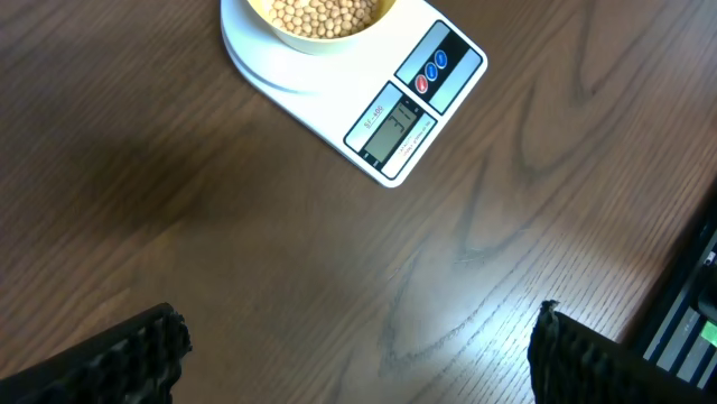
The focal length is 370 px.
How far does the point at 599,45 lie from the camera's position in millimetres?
352

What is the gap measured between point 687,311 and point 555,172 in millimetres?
163

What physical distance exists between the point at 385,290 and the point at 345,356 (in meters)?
0.07

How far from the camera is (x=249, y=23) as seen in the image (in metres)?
0.29

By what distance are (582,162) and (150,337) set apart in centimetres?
36.8

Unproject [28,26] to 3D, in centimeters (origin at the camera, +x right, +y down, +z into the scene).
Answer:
(-29.1, -15.3, 31.5)

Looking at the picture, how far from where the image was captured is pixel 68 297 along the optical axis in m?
0.30

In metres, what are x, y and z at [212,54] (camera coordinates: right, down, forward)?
(-0.134, -0.133, 0.324)

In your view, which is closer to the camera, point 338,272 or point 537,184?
point 338,272

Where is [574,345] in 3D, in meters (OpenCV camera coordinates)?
(0.047, 0.032, 0.080)

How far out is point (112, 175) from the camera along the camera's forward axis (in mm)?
308

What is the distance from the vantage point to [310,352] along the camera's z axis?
1.003ft

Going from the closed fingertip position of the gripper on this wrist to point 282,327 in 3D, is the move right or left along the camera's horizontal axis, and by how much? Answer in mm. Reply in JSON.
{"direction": "left", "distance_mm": 66}

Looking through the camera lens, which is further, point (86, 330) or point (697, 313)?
point (697, 313)

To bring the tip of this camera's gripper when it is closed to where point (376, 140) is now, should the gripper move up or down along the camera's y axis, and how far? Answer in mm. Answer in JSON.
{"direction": "up", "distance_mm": 86}

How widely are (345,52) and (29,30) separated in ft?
0.91

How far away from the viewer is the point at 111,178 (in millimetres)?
308

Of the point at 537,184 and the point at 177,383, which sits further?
the point at 537,184

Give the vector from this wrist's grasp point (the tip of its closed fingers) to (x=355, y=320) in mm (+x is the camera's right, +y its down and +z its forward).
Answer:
(-4, 67, 216)

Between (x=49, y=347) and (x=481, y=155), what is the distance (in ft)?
1.30

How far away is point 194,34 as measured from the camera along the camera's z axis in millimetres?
325

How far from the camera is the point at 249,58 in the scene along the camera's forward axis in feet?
0.95

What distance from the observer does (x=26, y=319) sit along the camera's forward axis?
292mm

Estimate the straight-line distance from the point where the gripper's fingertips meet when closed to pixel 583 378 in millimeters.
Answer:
52

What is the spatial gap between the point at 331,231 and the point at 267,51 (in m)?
0.16
